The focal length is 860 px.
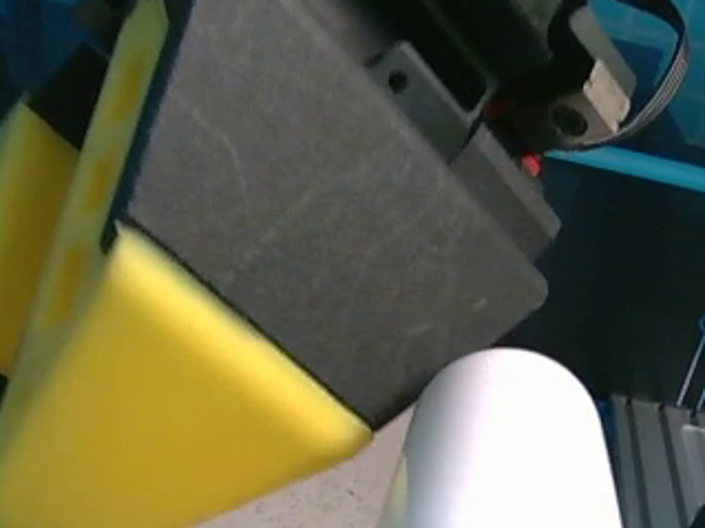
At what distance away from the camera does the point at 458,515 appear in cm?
6.1

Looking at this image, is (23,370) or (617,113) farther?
(617,113)

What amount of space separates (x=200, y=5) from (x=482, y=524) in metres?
0.059

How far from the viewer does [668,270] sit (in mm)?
677

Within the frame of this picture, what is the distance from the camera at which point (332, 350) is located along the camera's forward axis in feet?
0.312

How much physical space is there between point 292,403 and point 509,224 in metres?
0.044

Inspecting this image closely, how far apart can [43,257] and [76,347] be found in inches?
2.38

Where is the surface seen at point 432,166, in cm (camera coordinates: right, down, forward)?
(1.0, -1.2, 10.5)

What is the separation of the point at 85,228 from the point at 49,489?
2.9 cm

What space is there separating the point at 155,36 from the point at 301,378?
0.040 meters

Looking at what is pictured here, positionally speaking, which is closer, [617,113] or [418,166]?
[418,166]

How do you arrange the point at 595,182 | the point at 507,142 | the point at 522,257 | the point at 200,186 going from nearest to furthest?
the point at 200,186, the point at 522,257, the point at 507,142, the point at 595,182

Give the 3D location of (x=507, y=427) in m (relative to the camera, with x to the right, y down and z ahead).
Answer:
(0.013, 0.014, 0.070)

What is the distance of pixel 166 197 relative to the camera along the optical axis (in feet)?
0.286

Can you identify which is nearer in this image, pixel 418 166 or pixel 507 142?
pixel 418 166

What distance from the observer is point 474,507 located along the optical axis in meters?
0.061

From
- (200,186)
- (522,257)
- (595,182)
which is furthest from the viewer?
(595,182)

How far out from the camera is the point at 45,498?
9.7 cm

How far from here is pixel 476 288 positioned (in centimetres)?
10.6

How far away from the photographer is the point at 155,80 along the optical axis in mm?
92

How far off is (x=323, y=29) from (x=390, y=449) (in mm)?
560

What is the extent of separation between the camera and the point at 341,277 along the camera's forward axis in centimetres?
9.7

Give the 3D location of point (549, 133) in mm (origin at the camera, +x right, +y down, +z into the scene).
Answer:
(31, -20, 134)
